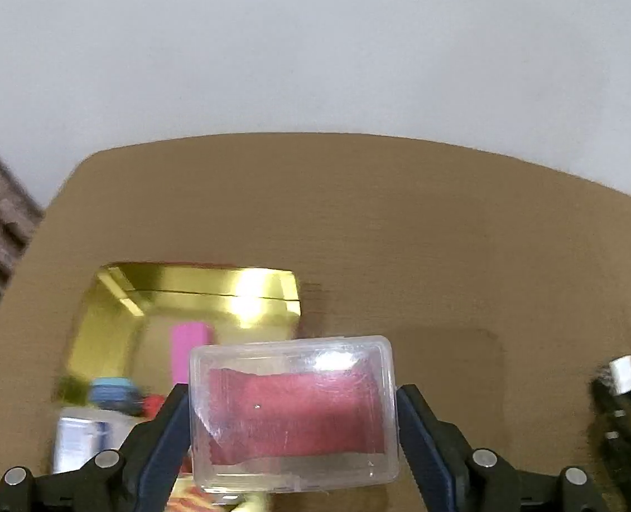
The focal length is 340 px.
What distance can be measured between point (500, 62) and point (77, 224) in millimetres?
557

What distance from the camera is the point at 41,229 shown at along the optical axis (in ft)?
1.250

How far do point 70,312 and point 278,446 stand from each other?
12.34 inches

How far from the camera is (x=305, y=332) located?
24.3cm

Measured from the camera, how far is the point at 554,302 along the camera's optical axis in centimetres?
24.1

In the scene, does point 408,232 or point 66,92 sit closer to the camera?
point 408,232

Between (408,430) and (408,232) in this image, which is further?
(408,232)

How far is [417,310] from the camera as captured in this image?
9.74 inches

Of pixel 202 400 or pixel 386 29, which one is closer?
pixel 202 400

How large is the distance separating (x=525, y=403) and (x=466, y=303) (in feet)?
0.297

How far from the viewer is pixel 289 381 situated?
102 millimetres

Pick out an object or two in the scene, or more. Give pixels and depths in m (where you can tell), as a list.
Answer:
- pink rectangular block [189, 342]
- blue lid [111, 390]: 0.206 m
- gold-lined open tin [186, 289]: 0.279 m
- white cube [624, 374]

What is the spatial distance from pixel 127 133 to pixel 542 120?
59.9 centimetres

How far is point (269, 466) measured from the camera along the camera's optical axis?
0.089 meters

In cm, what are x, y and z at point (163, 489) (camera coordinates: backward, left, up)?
(-6.8, 4.0, -6.1)

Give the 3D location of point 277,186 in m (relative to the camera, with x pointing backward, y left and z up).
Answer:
(-0.343, 0.038, 0.072)

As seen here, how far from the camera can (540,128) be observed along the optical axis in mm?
355

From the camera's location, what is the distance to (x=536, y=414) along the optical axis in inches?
7.42
